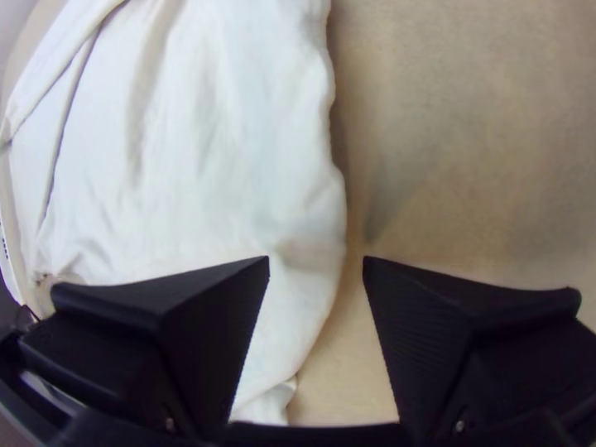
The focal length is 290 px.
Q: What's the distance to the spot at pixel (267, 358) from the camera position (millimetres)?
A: 144 mm.
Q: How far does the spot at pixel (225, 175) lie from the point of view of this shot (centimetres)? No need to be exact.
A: 14 cm.
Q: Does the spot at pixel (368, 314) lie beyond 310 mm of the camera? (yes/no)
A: No.
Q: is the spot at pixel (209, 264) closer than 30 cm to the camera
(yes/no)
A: Yes.
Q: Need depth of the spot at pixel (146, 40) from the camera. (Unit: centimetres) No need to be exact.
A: 14 cm.
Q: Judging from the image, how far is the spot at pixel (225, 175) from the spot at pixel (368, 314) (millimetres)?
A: 99 mm.
